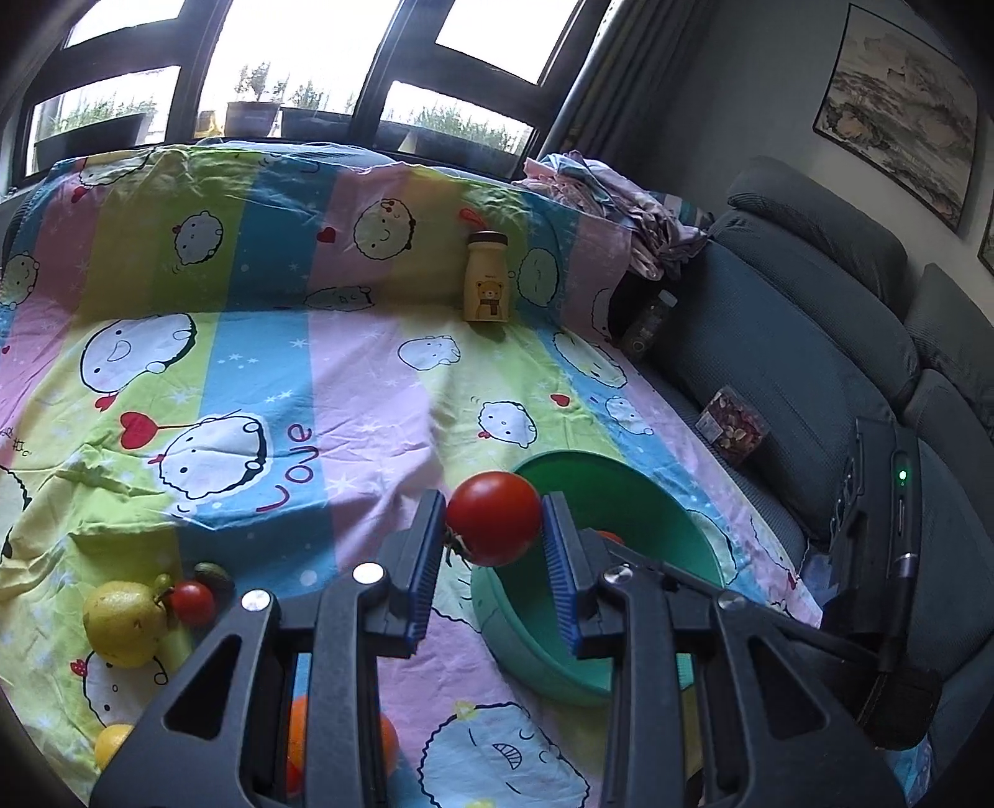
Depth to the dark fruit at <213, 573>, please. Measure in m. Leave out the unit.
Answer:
0.177
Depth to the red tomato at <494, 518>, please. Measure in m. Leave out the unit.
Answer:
0.112
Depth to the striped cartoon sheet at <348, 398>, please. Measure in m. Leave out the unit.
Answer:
0.353
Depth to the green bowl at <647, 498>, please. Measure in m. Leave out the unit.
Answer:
0.311
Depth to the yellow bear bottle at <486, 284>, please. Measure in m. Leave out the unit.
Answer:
0.528
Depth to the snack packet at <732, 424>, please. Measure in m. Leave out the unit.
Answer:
0.579
